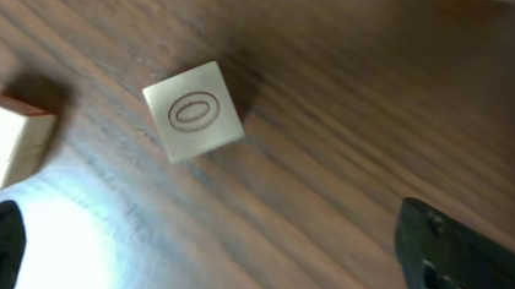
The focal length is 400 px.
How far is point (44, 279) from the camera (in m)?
0.175
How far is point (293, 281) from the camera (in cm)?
17.4
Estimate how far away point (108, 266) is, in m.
0.175
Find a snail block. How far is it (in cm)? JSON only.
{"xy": [188, 101], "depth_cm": 14.7}
